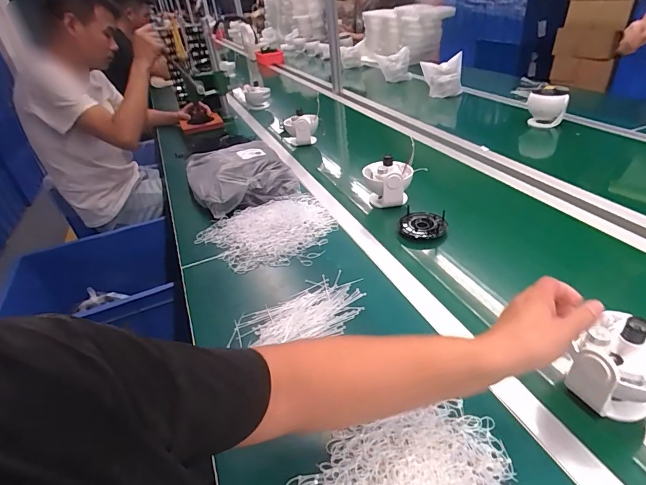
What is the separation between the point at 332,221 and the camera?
0.86 metres

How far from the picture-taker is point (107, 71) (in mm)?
1245

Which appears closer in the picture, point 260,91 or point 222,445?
point 222,445

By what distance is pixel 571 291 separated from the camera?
1.377ft

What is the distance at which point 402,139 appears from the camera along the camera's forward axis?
144.6 cm

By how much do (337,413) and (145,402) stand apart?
7.44 inches

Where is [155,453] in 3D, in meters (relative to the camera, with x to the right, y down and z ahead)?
(-0.106, 0.135, 0.249)

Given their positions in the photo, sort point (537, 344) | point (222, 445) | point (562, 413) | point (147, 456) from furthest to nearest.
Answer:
point (562, 413) > point (537, 344) > point (222, 445) > point (147, 456)

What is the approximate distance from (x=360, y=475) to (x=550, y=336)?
0.24 metres

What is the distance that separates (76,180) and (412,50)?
1.72 meters

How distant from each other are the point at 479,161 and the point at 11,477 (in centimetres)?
109.3

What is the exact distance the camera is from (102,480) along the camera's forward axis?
208mm

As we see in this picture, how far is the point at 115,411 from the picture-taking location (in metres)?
0.23

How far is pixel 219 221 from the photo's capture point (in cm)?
88.8

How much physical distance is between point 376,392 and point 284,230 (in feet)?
1.66

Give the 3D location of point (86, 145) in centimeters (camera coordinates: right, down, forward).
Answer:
(-71.7, -29.7, 118.9)

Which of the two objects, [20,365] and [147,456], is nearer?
[20,365]

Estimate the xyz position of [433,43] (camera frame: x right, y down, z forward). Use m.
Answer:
(0.642, -1.146, 2.157)

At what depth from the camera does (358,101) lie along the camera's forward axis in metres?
1.62

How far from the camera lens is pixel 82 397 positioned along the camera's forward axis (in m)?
0.21

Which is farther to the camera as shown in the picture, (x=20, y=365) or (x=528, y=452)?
(x=528, y=452)

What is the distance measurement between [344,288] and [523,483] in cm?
37.0

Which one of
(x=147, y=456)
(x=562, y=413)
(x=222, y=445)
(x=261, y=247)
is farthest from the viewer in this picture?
(x=261, y=247)
